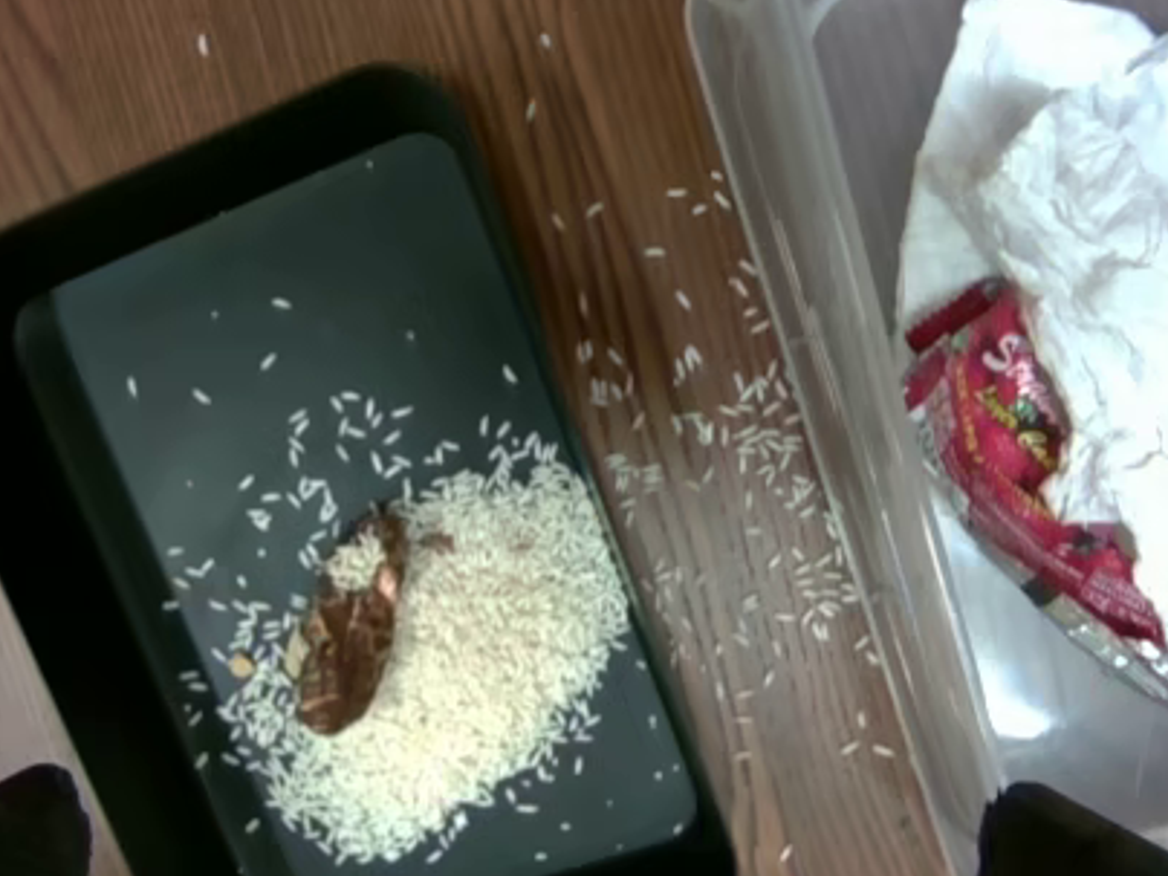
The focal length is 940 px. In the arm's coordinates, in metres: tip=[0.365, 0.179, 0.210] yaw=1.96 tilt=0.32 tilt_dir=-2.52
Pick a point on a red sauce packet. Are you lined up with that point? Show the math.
Red sauce packet: at (987, 411)
Where the gripper would land: (587, 502)
Gap right in the image ≈ 0.112 m
Gap up in the image ≈ 0.032 m
Image right, in the arm's axes = (cos(yaw), sin(yaw)) = (cos(1.96), sin(1.96)) = (-0.379, 0.925)
Image up, in the arm's axes = (-sin(yaw), cos(yaw)) = (-0.925, -0.379)
Move = gap right * image right + gap up * image up = 0.112 * (-0.379, 0.925) + 0.032 * (-0.925, -0.379) = (-0.072, 0.091) m
Target = tip + move = (0.365, 0.179) + (-0.072, 0.091) = (0.293, 0.270) m
Length of the move = sqrt((-0.072)^2 + 0.091^2) = 0.116 m
Lined up (within 0.02 m)? 0.116 >= 0.02, so no
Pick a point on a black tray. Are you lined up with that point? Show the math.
Black tray: at (325, 212)
Where the gripper would land: (587, 502)
Gap right in the image ≈ -0.084 m
Gap up in the image ≈ 0.091 m
Image right, in the arm's axes = (cos(yaw), sin(yaw)) = (cos(1.96), sin(1.96)) = (-0.379, 0.925)
Image up, in the arm's axes = (-sin(yaw), cos(yaw)) = (-0.925, -0.379)
Move = gap right * image right + gap up * image up = -0.084 * (-0.379, 0.925) + 0.091 * (-0.925, -0.379) = (-0.052, -0.112) m
Target = tip + move = (0.365, 0.179) + (-0.052, -0.112) = (0.313, 0.067) m
Length of the move = sqrt((-0.052)^2 + (-0.112)^2) = 0.123 m
Lined up (within 0.02 m)? 0.123 >= 0.02, so no
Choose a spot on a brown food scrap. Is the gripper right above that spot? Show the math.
Brown food scrap: at (351, 614)
Where the gripper would land: (587, 502)
Gap right in the image ≈ -0.072 m
Gap up in the image ≈ -0.034 m
Image right, in the arm's axes = (cos(yaw), sin(yaw)) = (cos(1.96), sin(1.96)) = (-0.379, 0.925)
Image up, in the arm's axes = (-sin(yaw), cos(yaw)) = (-0.925, -0.379)
Move = gap right * image right + gap up * image up = -0.072 * (-0.379, 0.925) + (-0.034) * (-0.925, -0.379) = (0.059, -0.054) m
Target = tip + move = (0.365, 0.179) + (0.059, -0.054) = (0.424, 0.125) m
Length of the move = sqrt(0.059^2 + (-0.054)^2) = 0.080 m
Lined up (within 0.02 m)? 0.080 >= 0.02, so no
